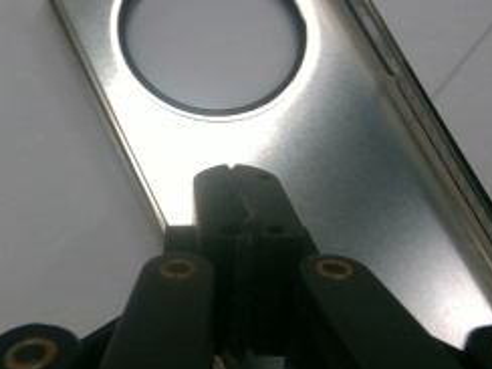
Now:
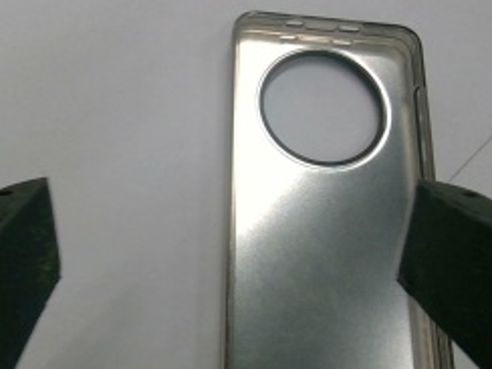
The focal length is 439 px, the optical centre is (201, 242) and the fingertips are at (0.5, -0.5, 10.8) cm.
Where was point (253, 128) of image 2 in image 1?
[130, 93]
